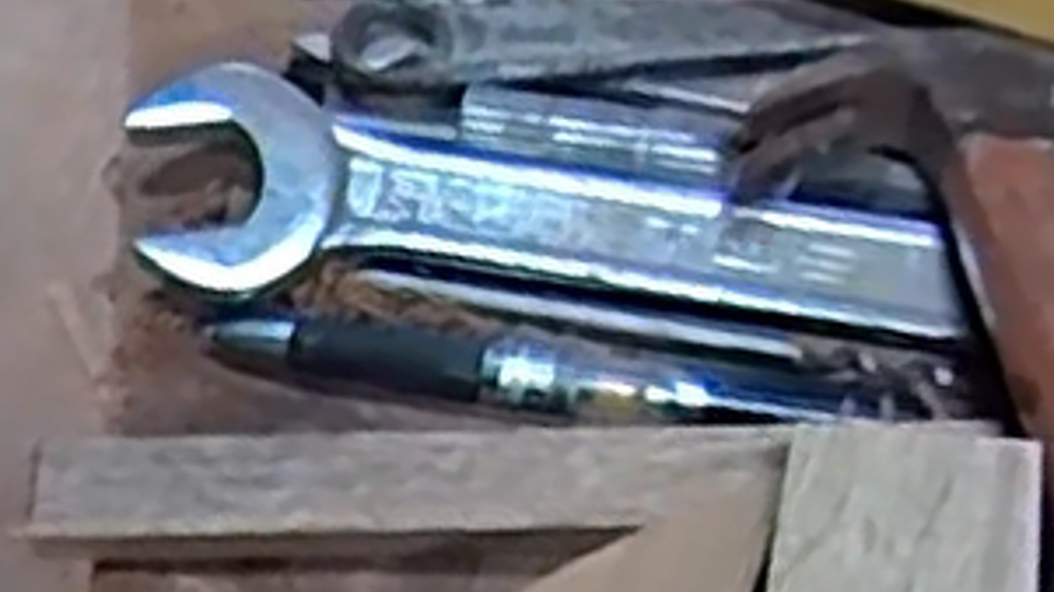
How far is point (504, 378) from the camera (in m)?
0.387
